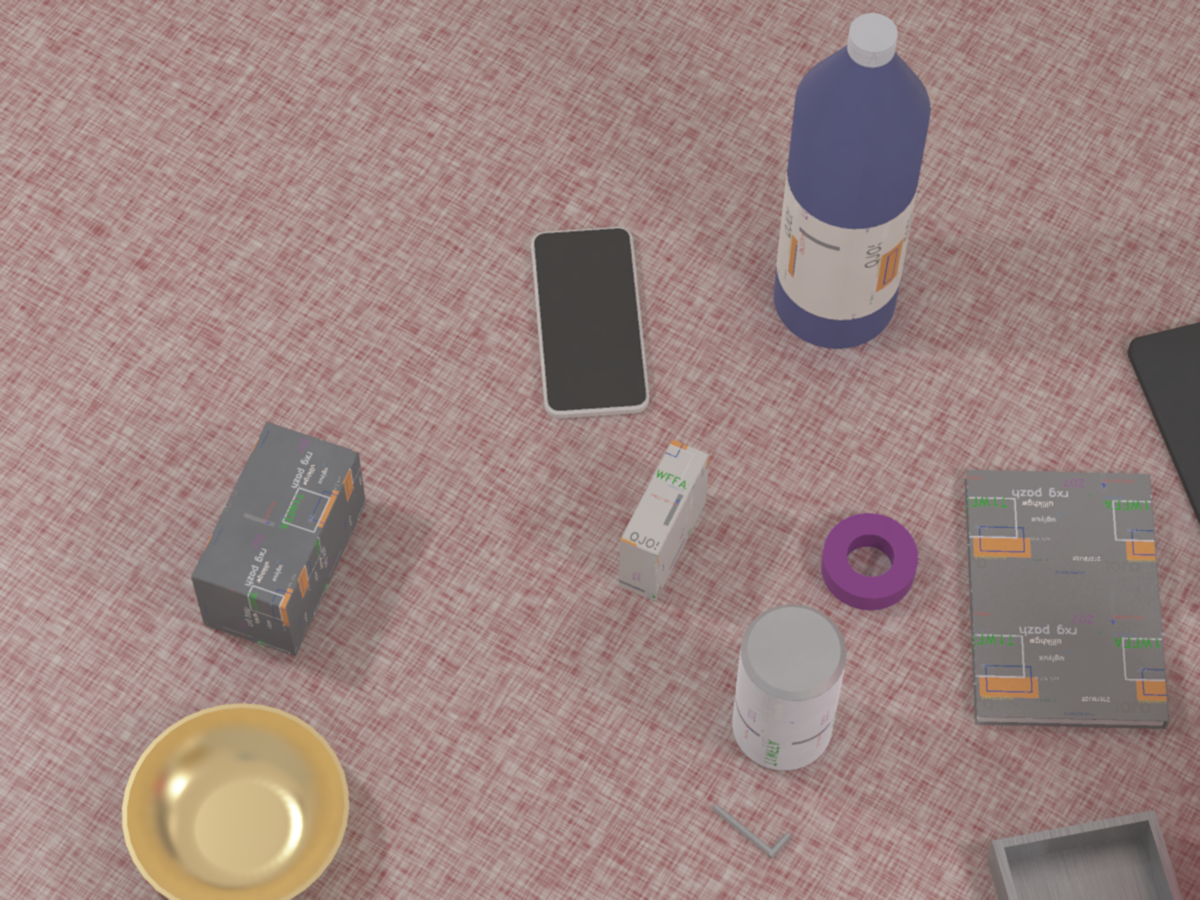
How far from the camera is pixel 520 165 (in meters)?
2.116

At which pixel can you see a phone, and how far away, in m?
(589,323), 2.042 m

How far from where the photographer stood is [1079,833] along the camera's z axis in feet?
6.027

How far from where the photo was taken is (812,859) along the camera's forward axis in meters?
1.859

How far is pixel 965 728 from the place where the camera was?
1.903 meters

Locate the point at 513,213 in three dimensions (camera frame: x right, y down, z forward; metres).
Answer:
(-0.063, -0.172, 2.096)

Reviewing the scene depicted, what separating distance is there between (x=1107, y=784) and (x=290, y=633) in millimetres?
544

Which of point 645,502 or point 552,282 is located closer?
point 645,502

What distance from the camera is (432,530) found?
197.1 centimetres

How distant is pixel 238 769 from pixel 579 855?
23.0 cm

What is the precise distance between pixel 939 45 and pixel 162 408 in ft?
2.114

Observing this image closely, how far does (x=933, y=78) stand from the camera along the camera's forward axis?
2156 millimetres

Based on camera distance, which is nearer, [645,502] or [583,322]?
[645,502]

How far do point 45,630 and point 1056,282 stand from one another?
2.469 feet

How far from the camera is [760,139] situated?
83.80 inches

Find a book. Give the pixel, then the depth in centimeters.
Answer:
(1064, 600), 193.4 centimeters

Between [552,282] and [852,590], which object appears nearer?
[852,590]

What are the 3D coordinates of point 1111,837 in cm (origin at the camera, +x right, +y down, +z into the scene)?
(32.9, 25.0, 185.6)

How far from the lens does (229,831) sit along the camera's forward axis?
1.861m
